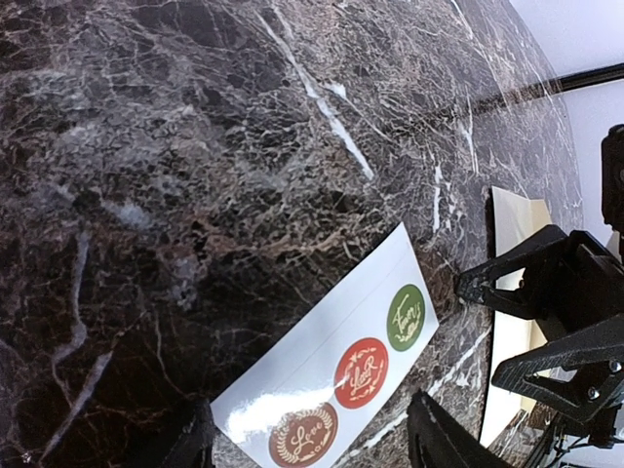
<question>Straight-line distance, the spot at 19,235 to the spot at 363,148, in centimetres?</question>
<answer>13.2 cm</answer>
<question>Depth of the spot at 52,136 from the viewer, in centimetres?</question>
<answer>7.3 cm</answer>
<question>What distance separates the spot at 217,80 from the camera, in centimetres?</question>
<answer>10.4 cm</answer>
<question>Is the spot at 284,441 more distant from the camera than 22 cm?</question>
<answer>No</answer>
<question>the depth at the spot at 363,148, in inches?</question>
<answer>5.6 in</answer>
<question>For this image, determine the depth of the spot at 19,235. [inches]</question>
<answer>2.6 in</answer>
